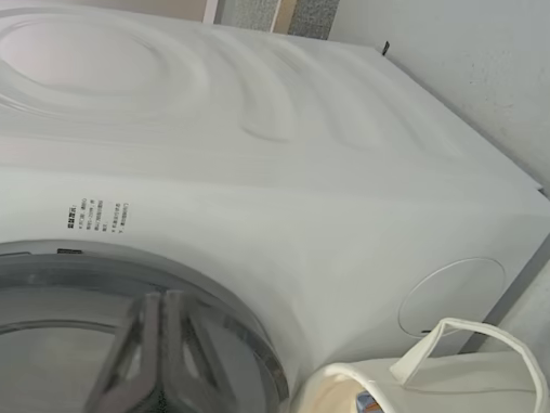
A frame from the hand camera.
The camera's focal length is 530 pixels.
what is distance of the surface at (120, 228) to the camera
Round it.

approximately 42 centimeters

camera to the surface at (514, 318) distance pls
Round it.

approximately 63 centimeters

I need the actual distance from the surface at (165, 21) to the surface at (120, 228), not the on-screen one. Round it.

approximately 40 centimeters

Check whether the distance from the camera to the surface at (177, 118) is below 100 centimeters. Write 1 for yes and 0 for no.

1

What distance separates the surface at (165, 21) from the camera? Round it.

approximately 72 centimeters

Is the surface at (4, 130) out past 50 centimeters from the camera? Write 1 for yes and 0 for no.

0

